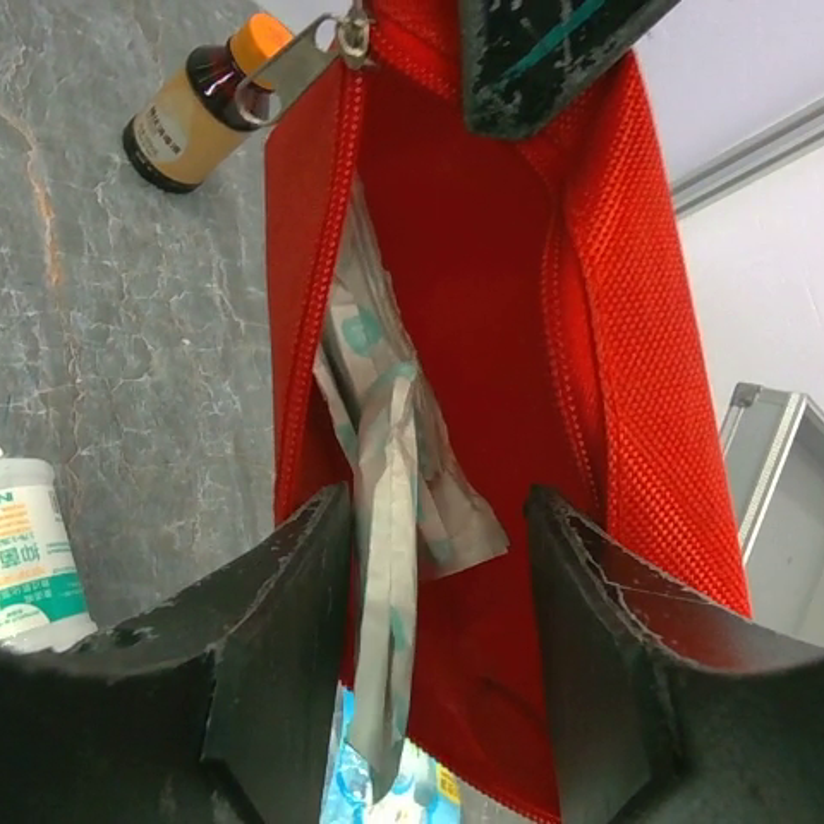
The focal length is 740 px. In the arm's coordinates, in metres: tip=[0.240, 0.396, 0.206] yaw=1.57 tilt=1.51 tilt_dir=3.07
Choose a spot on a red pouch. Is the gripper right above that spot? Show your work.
Red pouch: at (527, 227)
Where the gripper would land: (438, 497)
Error right in the image ~ -0.021 m (measured parallel to the ground, though from here the point appears right of the landing spot)
Error up in the image ~ 0.034 m
Image right, in the arm's axes = (cos(yaw), sin(yaw)) = (cos(1.57), sin(1.57)) = (0.001, 1.000)
Image up, in the arm's axes = (-sin(yaw), cos(yaw)) = (-1.000, 0.001)
Move = error right * image right + error up * image up = -0.021 * (0.001, 1.000) + 0.034 * (-1.000, 0.001) = (-0.034, -0.021) m
Goal = tip + move = (0.240, 0.396) + (-0.034, -0.021) = (0.206, 0.375) m
Length of the move = sqrt((-0.034)**2 + (-0.021)**2) = 0.040 m
Lined up (within 0.02 m)? 0.040 >= 0.02, so no
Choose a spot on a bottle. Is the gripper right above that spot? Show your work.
Bottle: at (184, 133)
Where the gripper would land: (438, 497)
Error right in the image ~ -0.013 m
Error up in the image ~ 0.241 m
Image right, in the arm's axes = (cos(yaw), sin(yaw)) = (cos(1.57), sin(1.57)) = (0.001, 1.000)
Image up, in the arm's axes = (-sin(yaw), cos(yaw)) = (-1.000, 0.001)
Move = error right * image right + error up * image up = -0.013 * (0.001, 1.000) + 0.241 * (-1.000, 0.001) = (-0.241, -0.013) m
Goal = tip + move = (0.240, 0.396) + (-0.241, -0.013) = (-0.001, 0.383) m
Length of the move = sqrt((-0.241)**2 + (-0.013)**2) = 0.241 m
Lined up (within 0.02 m)? 0.241 >= 0.02, so no
